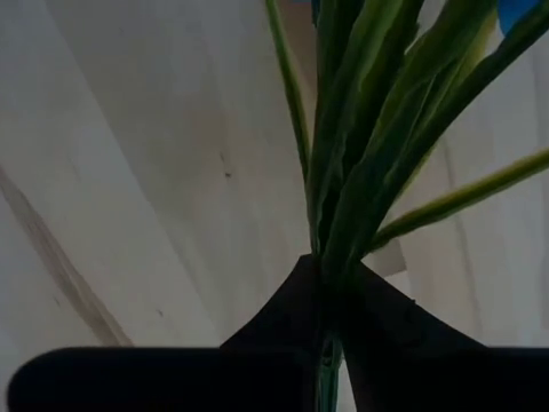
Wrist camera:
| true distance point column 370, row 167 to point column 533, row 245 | 128 mm |
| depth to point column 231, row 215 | 156 mm |
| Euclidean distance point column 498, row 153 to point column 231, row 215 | 111 mm |
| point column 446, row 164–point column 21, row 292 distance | 193 mm |
